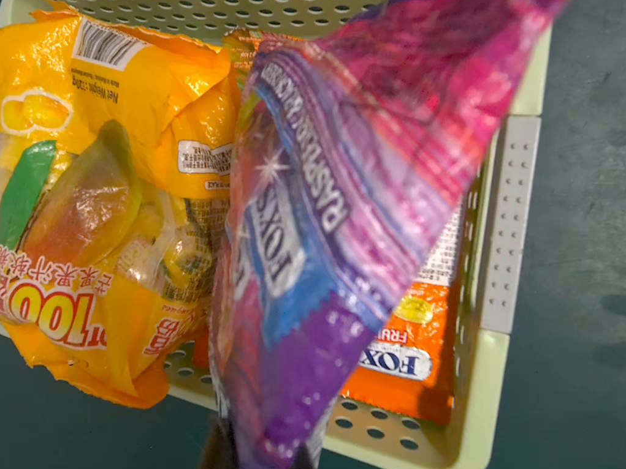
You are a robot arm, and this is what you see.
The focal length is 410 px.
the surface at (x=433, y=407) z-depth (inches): 8
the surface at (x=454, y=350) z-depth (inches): 8
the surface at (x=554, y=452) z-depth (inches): 10
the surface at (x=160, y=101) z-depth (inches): 6
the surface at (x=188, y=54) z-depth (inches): 7
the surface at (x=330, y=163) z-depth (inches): 3
